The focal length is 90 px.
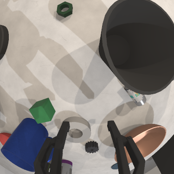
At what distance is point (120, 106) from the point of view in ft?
0.609

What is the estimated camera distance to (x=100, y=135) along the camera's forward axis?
0.211m

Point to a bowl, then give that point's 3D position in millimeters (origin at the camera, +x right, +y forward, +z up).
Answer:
(146, 138), at (188, 219, -166)

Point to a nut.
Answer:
(63,6)

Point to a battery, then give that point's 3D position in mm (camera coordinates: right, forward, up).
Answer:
(136, 97), at (92, 153, -19)

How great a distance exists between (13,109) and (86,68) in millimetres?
215

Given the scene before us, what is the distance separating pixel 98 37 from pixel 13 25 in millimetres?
189

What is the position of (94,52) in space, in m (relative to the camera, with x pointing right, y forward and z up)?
(0.013, 0.152, 0.059)

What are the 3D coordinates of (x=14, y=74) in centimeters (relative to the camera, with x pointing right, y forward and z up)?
(-15.8, 15.7, 2.8)

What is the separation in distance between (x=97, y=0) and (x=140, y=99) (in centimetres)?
20.8

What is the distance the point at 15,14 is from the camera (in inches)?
4.50

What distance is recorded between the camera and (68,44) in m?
0.146

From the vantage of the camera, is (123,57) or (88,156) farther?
(88,156)

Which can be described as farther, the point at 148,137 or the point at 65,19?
the point at 148,137

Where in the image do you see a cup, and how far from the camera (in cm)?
[140,45], 11.6 cm

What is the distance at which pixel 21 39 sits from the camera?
0.136 meters

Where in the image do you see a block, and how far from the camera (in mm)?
(42, 111), 146 mm

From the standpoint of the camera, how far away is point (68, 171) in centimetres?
21.1

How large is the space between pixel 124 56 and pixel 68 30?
0.110m

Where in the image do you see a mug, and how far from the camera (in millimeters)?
(26, 143), 124 millimeters

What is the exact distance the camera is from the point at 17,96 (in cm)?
17.3

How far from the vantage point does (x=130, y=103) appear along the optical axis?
7.26 inches

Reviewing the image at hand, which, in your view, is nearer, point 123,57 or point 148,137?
point 123,57
